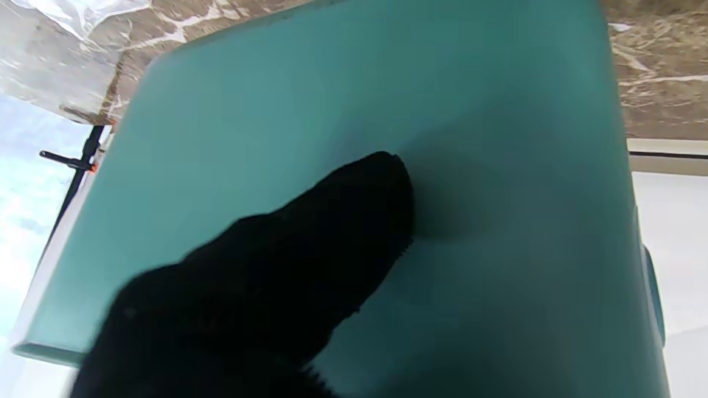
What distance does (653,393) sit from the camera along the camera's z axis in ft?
0.28

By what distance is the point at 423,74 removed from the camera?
134 millimetres

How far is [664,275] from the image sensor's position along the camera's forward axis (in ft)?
1.11

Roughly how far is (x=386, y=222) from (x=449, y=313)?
30 mm

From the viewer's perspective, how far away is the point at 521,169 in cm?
10.9

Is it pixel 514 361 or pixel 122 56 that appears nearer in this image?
pixel 514 361

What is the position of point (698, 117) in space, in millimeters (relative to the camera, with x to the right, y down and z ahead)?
(243, -58, 264)

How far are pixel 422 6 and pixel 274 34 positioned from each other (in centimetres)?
6.6

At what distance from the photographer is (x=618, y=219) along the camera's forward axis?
0.333 ft

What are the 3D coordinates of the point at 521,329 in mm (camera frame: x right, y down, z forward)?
(41, 32, 93)

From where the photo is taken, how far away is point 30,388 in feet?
2.69

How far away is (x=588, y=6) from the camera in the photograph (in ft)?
0.44

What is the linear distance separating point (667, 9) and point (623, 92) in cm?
8.2

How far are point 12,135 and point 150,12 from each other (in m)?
3.01

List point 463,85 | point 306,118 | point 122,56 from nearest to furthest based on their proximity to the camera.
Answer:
point 463,85 < point 306,118 < point 122,56

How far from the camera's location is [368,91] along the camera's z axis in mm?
141

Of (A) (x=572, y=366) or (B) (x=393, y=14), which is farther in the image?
(B) (x=393, y=14)

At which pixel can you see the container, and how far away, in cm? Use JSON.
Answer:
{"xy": [506, 173], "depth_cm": 11.0}
